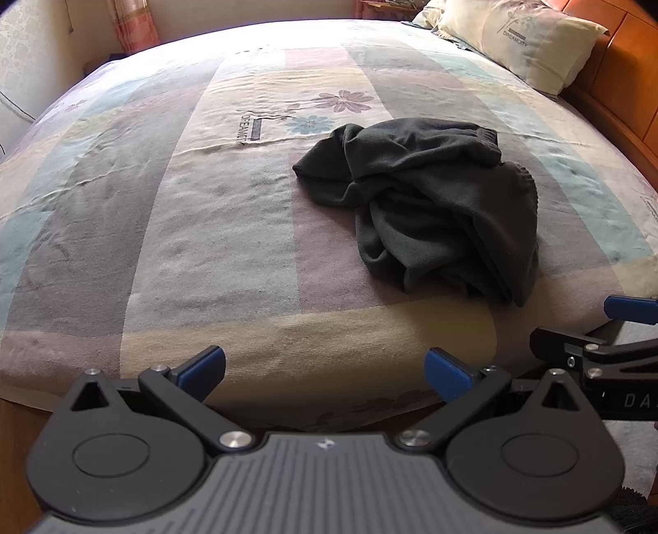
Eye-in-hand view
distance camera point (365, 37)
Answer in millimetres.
823
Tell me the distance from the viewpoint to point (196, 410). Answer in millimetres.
71
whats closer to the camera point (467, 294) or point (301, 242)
point (467, 294)
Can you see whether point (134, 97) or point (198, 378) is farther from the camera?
point (134, 97)
